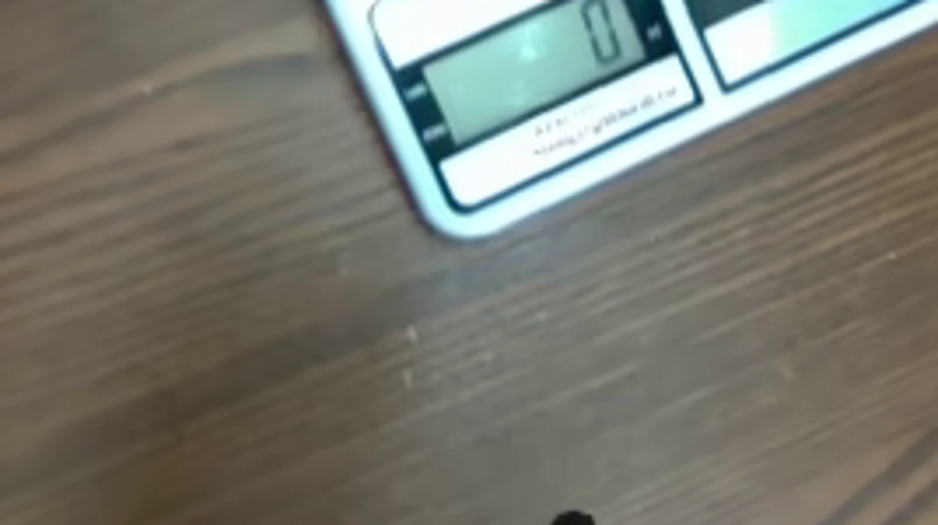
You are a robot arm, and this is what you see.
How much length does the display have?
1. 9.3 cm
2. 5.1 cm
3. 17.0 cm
2

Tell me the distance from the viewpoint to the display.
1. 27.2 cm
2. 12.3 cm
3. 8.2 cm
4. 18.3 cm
1

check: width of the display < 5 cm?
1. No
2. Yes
2

